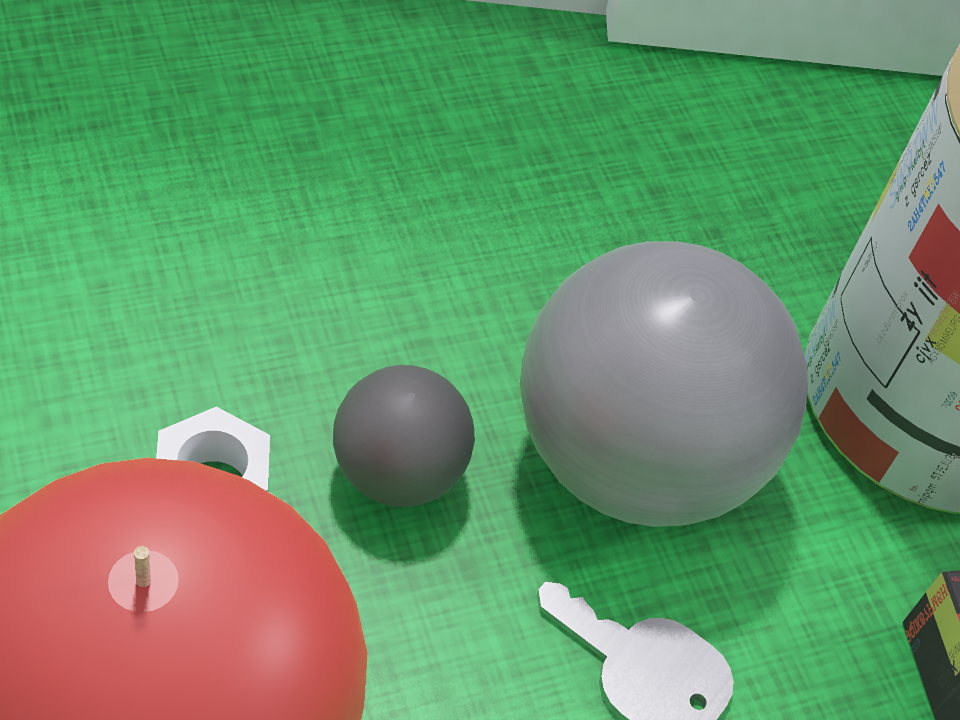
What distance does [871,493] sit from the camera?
404 millimetres

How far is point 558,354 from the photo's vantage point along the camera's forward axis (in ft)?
1.155

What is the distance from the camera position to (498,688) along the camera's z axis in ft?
1.176

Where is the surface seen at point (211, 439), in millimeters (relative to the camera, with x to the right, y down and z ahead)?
(-63, 19, 375)

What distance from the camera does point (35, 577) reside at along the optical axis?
278 mm

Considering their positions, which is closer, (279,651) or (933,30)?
(279,651)

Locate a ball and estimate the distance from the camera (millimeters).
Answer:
(403, 435), 358 millimeters

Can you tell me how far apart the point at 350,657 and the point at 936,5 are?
0.287 metres

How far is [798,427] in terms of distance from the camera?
361 mm

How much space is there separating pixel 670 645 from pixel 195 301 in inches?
5.85

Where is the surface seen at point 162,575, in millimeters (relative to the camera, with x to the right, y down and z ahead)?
(-56, 38, 278)

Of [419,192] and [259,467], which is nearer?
[259,467]

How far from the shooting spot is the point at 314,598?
0.291 m

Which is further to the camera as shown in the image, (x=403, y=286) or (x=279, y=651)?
(x=403, y=286)

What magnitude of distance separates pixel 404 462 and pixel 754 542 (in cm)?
9.3

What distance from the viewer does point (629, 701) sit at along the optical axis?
357 millimetres

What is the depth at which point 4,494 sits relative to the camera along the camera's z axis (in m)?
0.370

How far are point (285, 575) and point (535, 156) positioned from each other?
0.657 feet
